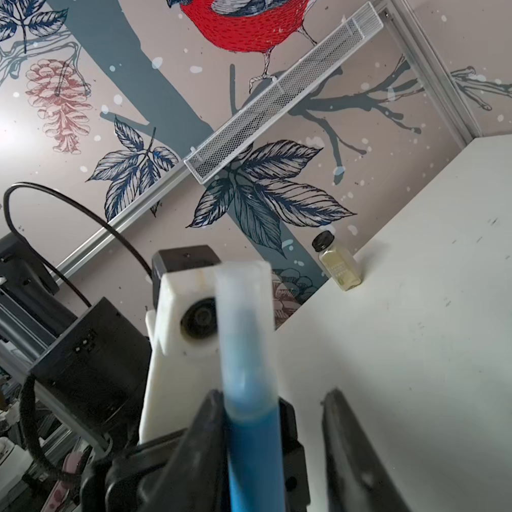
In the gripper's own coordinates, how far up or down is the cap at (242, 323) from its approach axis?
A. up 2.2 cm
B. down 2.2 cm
A

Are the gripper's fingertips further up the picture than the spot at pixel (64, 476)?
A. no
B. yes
B

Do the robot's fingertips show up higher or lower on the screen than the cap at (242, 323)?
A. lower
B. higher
A

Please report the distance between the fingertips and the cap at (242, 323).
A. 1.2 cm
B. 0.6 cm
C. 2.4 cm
C

